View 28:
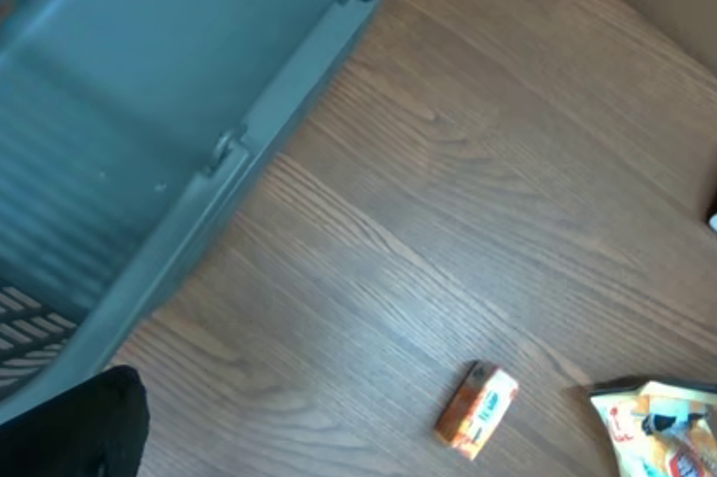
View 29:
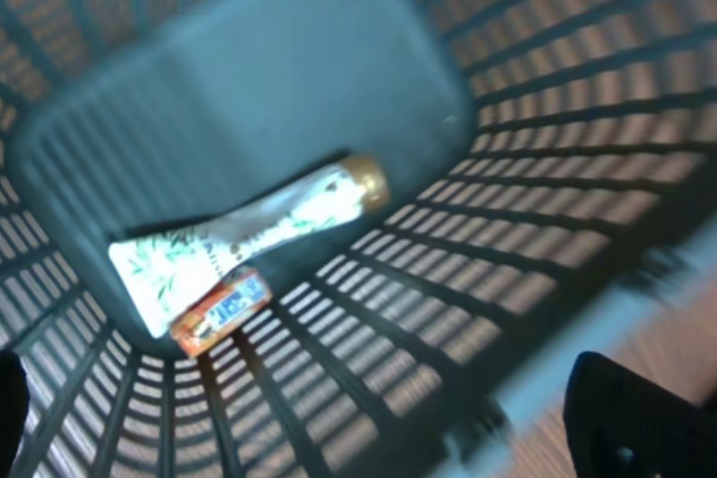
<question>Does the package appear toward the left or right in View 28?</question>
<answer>right</answer>
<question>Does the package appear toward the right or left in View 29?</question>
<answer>left</answer>
